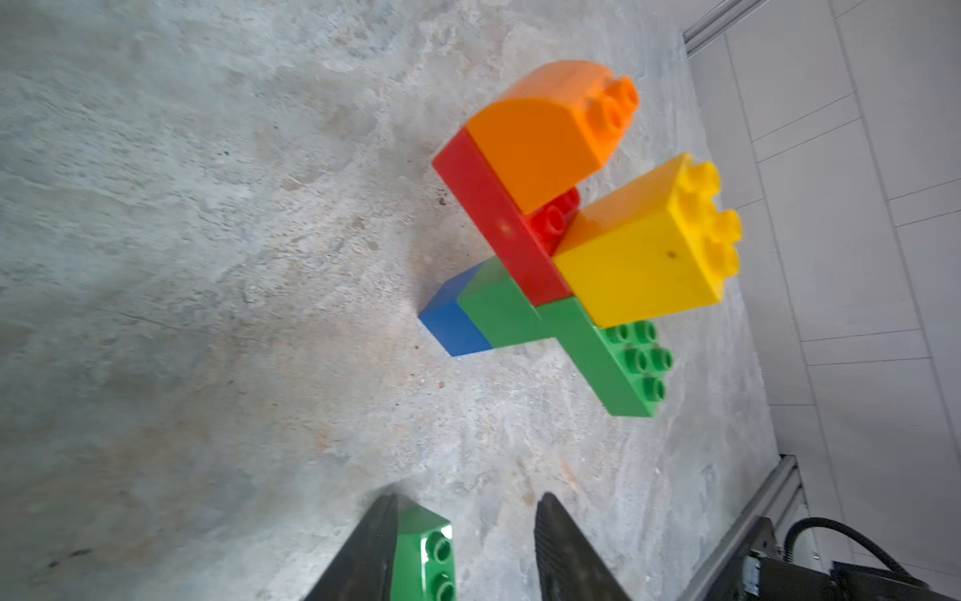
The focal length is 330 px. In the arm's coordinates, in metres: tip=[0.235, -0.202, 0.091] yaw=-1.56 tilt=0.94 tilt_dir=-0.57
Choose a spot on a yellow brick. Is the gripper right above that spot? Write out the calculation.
Yellow brick: at (645, 257)
Where the gripper would land: (365, 471)
Offset right in the image ≈ 0.032 m
Offset up in the image ≈ 0.064 m
Image right, in the arm's axes = (cos(yaw), sin(yaw)) = (cos(-1.56), sin(-1.56)) = (0.011, -1.000)
Image up, in the arm's axes = (-sin(yaw), cos(yaw)) = (1.000, 0.011)
Move = offset right · image right + offset up · image up = 0.032 · (0.011, -1.000) + 0.064 · (1.000, 0.011) = (0.064, -0.031) m
Goal = tip + move = (0.235, -0.202) + (0.064, -0.031) = (0.299, -0.233) m
Length of the move = √(0.064² + (-0.031)²) = 0.071 m
Lined up (within 0.02 m)? 0.071 ≥ 0.02, so no
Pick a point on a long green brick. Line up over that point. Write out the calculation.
Long green brick: at (618, 357)
Where the gripper would land: (365, 471)
Offset right in the image ≈ 0.059 m
Offset up in the image ≈ 0.042 m
Image right, in the arm's axes = (cos(yaw), sin(yaw)) = (cos(-1.56), sin(-1.56)) = (0.011, -1.000)
Image up, in the arm's axes = (-sin(yaw), cos(yaw)) = (1.000, 0.011)
Move = offset right · image right + offset up · image up = 0.059 · (0.011, -1.000) + 0.042 · (1.000, 0.011) = (0.043, -0.059) m
Goal = tip + move = (0.235, -0.202) + (0.043, -0.059) = (0.278, -0.261) m
Length of the move = √(0.043² + (-0.059)²) = 0.073 m
Already lined up (within 0.02 m)? 0.073 ≥ 0.02, so no
